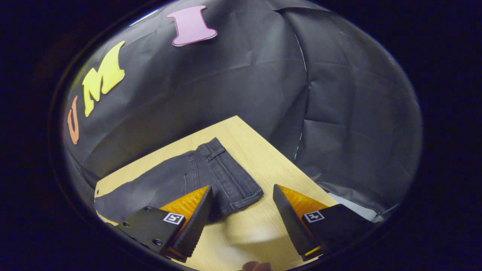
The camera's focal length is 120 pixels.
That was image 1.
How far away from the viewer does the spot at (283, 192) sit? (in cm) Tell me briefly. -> About 11.7 cm.
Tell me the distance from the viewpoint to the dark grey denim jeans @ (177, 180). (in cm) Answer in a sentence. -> The camera is 21.1 cm from the dark grey denim jeans @ (177, 180).
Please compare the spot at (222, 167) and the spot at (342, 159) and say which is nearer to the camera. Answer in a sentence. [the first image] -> The spot at (222, 167) is closest.
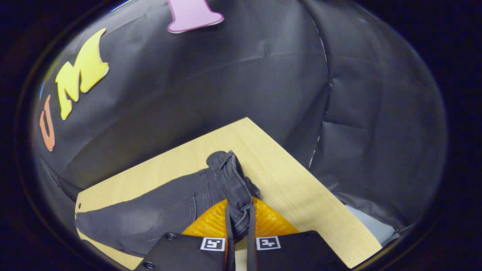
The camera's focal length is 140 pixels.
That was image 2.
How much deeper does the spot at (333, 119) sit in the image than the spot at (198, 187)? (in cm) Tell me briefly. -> Approximately 33.8 cm.
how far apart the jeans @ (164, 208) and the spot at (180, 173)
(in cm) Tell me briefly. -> Approximately 12.4 cm.
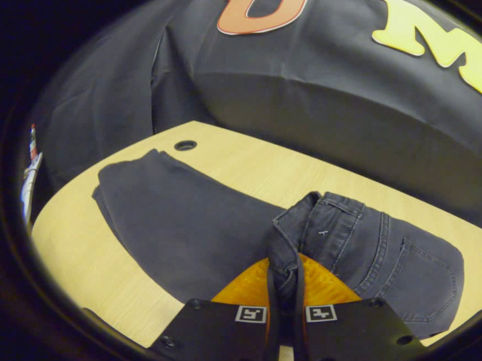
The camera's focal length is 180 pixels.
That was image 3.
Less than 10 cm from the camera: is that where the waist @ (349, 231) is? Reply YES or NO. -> NO
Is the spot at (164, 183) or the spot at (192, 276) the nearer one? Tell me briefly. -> Should be the spot at (192, 276).
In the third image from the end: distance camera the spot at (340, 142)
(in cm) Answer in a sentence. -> The camera is 51.7 cm from the spot at (340, 142).
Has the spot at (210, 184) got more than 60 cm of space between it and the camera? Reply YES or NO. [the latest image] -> NO
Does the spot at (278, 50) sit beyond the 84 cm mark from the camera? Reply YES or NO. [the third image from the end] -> NO
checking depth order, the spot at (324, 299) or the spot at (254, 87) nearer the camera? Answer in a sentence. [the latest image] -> The spot at (324, 299) is the nearer one.
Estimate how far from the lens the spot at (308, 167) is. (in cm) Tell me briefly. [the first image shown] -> About 76.8 cm from the camera.
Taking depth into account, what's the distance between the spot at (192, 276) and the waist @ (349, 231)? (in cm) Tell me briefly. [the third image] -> 17.7 cm
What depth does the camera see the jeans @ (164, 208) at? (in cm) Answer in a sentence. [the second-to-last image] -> Its depth is about 19.7 cm.
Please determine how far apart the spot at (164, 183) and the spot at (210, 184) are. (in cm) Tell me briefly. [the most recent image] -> roughly 7.6 cm
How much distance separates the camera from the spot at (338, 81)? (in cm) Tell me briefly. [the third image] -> Approximately 27.0 cm.
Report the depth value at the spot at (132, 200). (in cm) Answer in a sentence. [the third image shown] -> The spot at (132, 200) sits about 22.7 cm away.
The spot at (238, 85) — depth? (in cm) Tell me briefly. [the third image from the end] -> 43.3 cm.
